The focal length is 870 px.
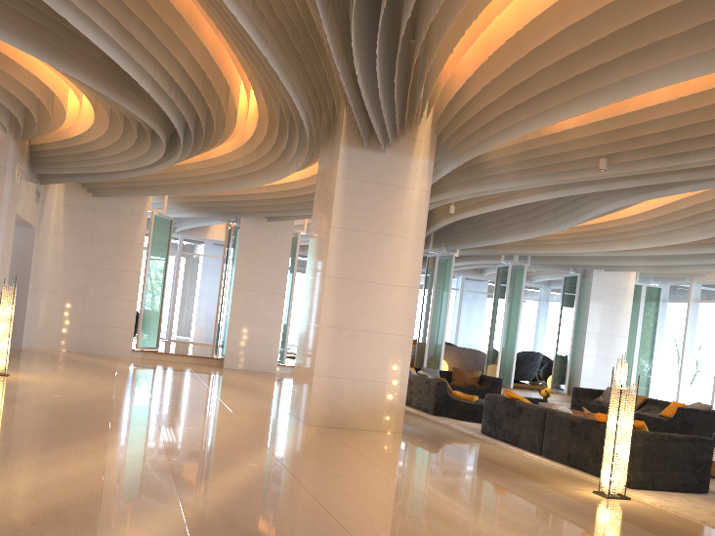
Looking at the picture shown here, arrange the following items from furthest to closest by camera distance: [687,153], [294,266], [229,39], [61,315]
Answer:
1. [294,266]
2. [61,315]
3. [687,153]
4. [229,39]

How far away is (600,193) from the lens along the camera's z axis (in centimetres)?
1320

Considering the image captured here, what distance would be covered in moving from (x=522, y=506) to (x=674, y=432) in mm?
8746

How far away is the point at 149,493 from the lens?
5.77m

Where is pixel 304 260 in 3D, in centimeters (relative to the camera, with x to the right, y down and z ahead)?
(-174, -24, 2838)

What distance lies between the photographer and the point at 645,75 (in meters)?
7.36

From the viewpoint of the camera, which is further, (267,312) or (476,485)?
(267,312)

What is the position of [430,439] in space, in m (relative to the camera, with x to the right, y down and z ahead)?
(0.91, 2.14, 10.66)

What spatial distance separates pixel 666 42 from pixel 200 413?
6766mm

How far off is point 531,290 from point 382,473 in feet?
77.1

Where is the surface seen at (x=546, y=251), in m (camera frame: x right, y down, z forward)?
(4.33, -0.37, 19.92)

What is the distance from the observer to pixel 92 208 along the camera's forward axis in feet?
64.4

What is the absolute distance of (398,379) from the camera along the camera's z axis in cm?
1103

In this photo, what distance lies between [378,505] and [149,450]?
7.63 feet

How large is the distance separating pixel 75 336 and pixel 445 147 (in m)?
11.4

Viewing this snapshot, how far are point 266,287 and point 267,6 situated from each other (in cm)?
1350

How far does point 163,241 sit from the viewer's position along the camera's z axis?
20.6 metres

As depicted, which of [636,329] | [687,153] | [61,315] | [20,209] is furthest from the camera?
[636,329]

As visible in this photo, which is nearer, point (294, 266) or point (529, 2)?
point (529, 2)

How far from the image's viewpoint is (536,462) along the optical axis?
31.8 feet

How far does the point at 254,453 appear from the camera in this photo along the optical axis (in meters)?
7.99

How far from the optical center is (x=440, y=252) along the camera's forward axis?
21929mm

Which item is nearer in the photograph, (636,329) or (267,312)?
(267,312)
